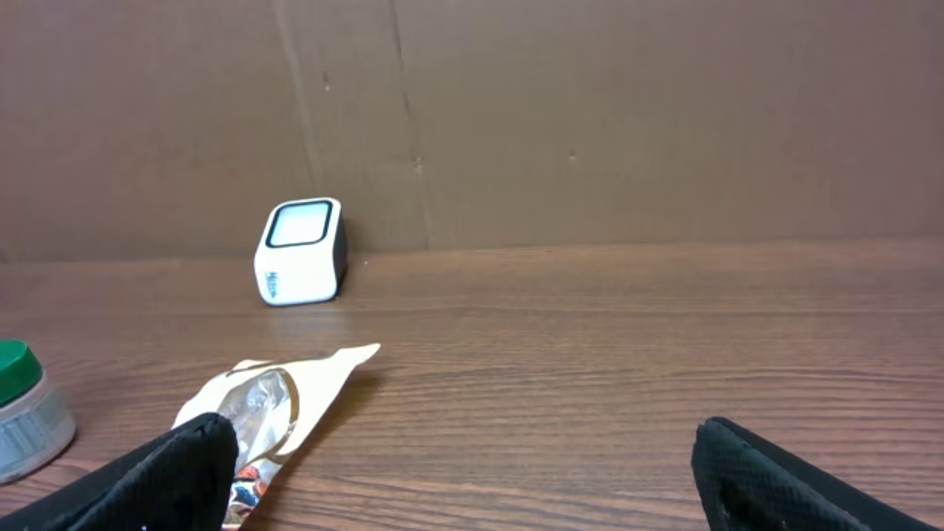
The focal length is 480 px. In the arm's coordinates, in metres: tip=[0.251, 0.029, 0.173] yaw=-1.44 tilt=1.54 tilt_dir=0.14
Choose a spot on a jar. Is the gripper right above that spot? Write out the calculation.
Jar: at (37, 425)
Spot straight below the gripper: below the picture
Error right in the picture ≈ -0.328 m
Error up in the picture ≈ 0.183 m
Picture right, in the arm's axes = (cos(yaw), sin(yaw)) = (cos(-1.44), sin(-1.44)) = (0.130, -0.991)
Picture up, in the arm's axes = (-sin(yaw), cos(yaw)) = (0.991, 0.130)
Move = error right × picture right + error up × picture up = -0.328 × (0.130, -0.991) + 0.183 × (0.991, 0.130) = (0.139, 0.349) m
New position = tip + move = (0.251, 0.029) + (0.139, 0.349) = (0.390, 0.378) m
Length of the move = √(0.139² + 0.349²) = 0.376 m
Lined up (within 0.02 m)? 0.376 ≥ 0.02, so no
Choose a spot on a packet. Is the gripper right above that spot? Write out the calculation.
Packet: at (273, 396)
Spot straight below the gripper: below the picture
Error right in the picture ≈ -0.154 m
Error up in the picture ≈ 0.192 m
Picture right, in the arm's axes = (cos(yaw), sin(yaw)) = (cos(-1.44), sin(-1.44)) = (0.130, -0.991)
Picture up, in the arm's axes = (-sin(yaw), cos(yaw)) = (0.991, 0.130)
Move = error right × picture right + error up × picture up = -0.154 × (0.130, -0.991) + 0.192 × (0.991, 0.130) = (0.170, 0.178) m
New position = tip + move = (0.251, 0.029) + (0.170, 0.178) = (0.421, 0.207) m
Length of the move = √(0.170² + 0.178²) = 0.246 m
Lined up (within 0.02 m)? 0.246 ≥ 0.02, so no
